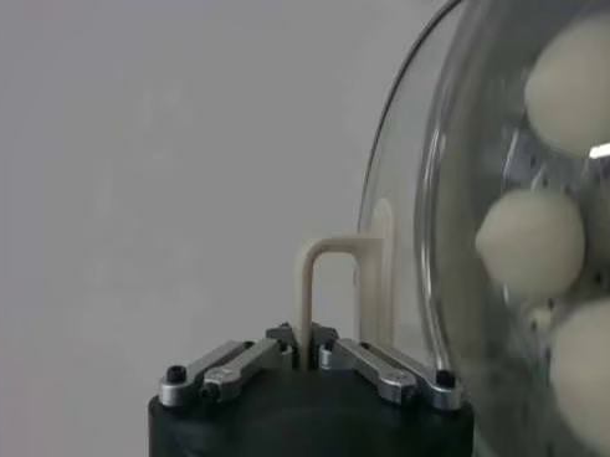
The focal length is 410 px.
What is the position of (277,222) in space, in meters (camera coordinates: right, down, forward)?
(-0.037, -0.007, 0.533)

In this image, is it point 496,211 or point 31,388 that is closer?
point 496,211

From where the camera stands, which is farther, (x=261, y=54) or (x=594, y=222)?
(x=261, y=54)

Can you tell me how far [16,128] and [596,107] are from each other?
61.5 cm

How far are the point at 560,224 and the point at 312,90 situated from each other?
36.5 cm

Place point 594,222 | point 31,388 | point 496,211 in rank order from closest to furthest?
point 594,222
point 496,211
point 31,388

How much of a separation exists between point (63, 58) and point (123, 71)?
0.270 ft

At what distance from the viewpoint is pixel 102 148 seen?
0.522m

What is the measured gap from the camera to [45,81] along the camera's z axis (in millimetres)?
521

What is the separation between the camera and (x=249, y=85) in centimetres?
53.6

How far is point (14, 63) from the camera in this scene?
51.9 cm

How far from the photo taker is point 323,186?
1.765 ft

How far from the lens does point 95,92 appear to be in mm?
524

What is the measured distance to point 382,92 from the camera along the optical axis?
0.545m

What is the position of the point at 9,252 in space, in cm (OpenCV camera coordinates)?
(-38.8, 3.2, 51.2)

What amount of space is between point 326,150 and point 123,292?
1.058 ft

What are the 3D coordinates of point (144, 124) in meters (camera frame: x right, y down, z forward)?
(-0.211, -0.136, 0.526)

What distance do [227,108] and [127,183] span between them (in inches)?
6.46

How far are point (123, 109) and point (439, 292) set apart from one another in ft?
1.470

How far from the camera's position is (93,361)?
20.26 inches

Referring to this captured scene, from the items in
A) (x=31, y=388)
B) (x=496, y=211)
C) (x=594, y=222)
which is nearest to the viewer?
(x=594, y=222)

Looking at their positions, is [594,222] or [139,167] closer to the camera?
[594,222]

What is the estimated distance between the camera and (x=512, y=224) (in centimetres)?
27.6
